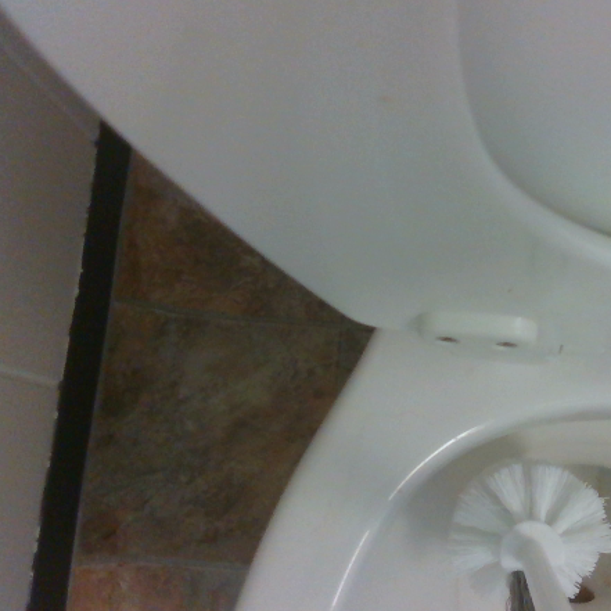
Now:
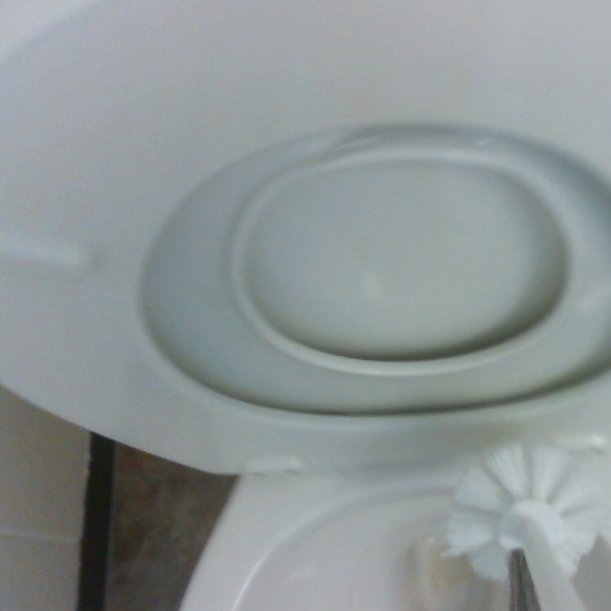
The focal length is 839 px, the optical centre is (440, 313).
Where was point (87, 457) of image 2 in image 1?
[80, 274]
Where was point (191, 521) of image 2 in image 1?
[207, 379]
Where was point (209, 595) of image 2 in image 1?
[299, 534]
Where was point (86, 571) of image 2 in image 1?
[63, 426]
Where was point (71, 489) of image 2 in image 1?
[54, 314]
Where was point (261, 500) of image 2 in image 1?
[400, 391]
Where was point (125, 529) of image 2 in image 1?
[118, 377]
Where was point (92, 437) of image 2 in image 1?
[88, 246]
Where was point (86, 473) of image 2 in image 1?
[76, 295]
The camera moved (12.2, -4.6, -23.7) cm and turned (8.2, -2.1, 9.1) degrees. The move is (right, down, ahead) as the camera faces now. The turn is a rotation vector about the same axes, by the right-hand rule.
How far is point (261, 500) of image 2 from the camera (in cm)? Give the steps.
In image 1: (400, 391)
Lens distortion: small
With the camera's turn undone = (400, 391) rotated by (-8.2, 2.1, -9.1) degrees = (453, 517)
Parallax in x = 453 - 261 = 192 px
Pixels from centre = 453 - 440 = 13 px
Depth = (focal length × move right - pixels from centre × move ahead) / parallax = (839 × 12.2 - 13 × (-23.7)) / 192 = (10235.8 - (-308.1)) / 192 = 10543.9 / 192 = 54.9 cm
